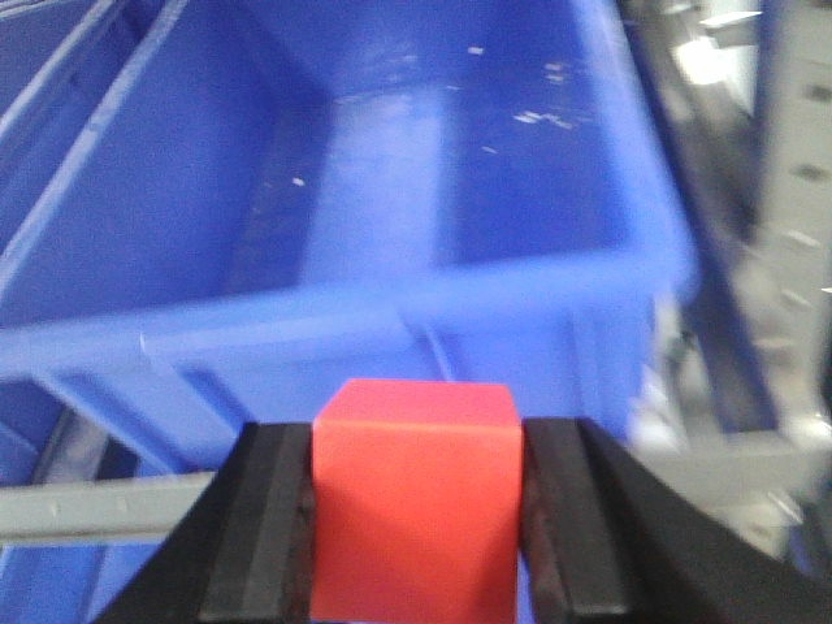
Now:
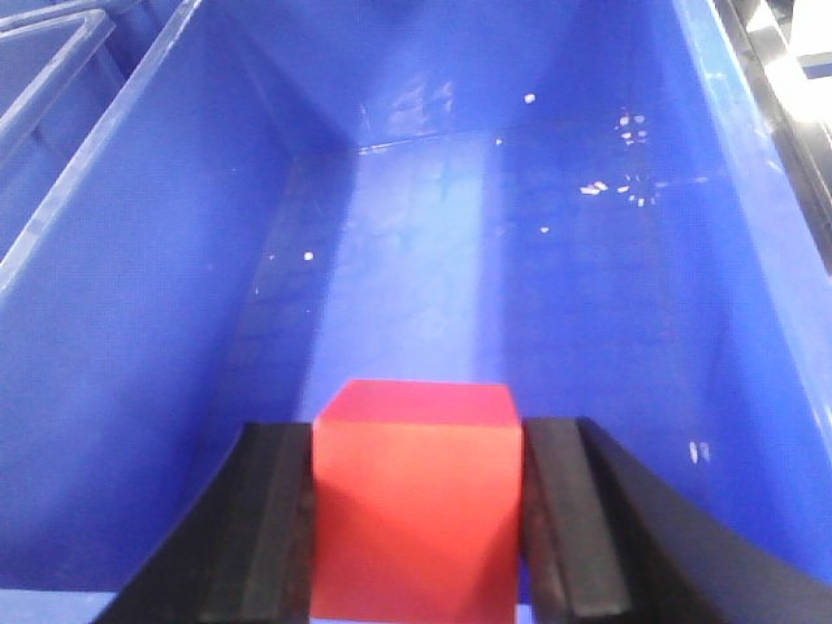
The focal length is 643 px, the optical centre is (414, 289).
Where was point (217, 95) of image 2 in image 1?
[219, 49]
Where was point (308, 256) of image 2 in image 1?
[297, 181]
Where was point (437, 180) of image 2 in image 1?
[402, 119]
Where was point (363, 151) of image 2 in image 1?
[340, 99]
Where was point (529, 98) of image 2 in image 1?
[475, 49]
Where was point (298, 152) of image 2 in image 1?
[285, 103]
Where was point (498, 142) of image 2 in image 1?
[451, 87]
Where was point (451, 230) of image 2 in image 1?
[414, 156]
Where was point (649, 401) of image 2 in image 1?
[561, 262]
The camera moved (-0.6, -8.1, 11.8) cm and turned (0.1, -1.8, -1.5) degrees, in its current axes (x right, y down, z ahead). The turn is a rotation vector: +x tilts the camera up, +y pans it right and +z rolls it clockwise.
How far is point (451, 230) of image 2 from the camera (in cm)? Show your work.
Match in image 1: (414, 156)
Lens distortion: small
Corrected for the turn = (414, 156) rotated by (-0.1, 1.8, 1.5) degrees = (438, 157)
Disparity in y = 157 - 230 = -73 px
Pixels from centre = 157 - 289 = -132 px
Depth = (focal length * move down - pixels from centre * move ahead) / disparity = (643 * (-8.1) - (-132) * 11.8) / (-73) = (-5208.3 - (-1557.6)) / (-73) = -3650.7 / (-73) = 50.0 cm
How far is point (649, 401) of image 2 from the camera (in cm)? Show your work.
Match in image 1: (561, 262)
Lens distortion: small
Corrected for the turn = (561, 262) rotated by (-0.1, 1.8, 1.5) degrees = (583, 267)
Disparity in y = 267 - 401 = -134 px
Pixels from centre = 267 - 289 = -22 px
Depth = (focal length * move down - pixels from centre * move ahead) / disparity = (643 * (-8.1) - (-22) * 11.8) / (-134) = (-5208.3 - (-259.6)) / (-134) = -4948.7 / (-134) = 36.9 cm
